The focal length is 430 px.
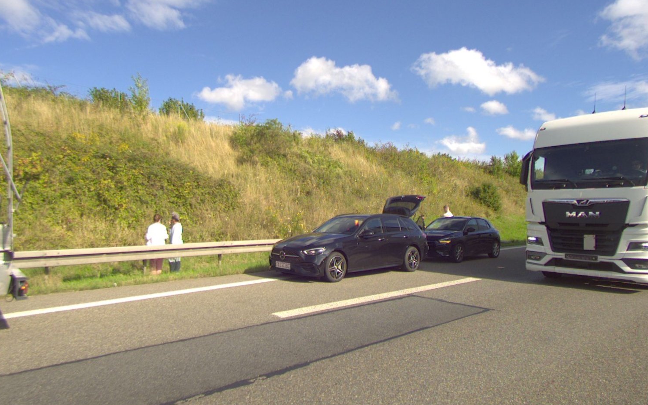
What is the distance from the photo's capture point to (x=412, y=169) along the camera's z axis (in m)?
34.8

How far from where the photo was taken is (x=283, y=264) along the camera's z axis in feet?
31.4

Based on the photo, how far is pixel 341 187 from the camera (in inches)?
955

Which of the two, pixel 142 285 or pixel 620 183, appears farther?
pixel 620 183

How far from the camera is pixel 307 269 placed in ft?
30.0

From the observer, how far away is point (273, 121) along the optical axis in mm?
23279

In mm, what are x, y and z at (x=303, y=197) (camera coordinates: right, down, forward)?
(-959, -206, 19867)

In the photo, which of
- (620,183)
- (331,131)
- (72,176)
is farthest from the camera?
(331,131)

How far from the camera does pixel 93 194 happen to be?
12.8 meters

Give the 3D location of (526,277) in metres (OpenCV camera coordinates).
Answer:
(4.78, 1.71, 10.47)

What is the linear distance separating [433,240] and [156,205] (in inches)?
356

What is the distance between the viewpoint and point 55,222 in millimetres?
11688

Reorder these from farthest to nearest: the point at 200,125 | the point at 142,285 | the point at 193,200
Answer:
the point at 200,125
the point at 193,200
the point at 142,285

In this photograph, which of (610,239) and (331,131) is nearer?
(610,239)

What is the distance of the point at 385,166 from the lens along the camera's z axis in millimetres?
32942

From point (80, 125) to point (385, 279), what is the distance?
14.8 m

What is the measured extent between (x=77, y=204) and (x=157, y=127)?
9257mm

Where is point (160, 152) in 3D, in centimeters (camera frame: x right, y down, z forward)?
(-711, -209, 1835)

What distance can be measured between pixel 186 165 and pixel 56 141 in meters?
4.55

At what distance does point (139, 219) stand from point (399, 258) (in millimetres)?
8004

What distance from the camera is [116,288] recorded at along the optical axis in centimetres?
793

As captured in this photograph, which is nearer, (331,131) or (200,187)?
(200,187)

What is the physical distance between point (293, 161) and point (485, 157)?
3458cm
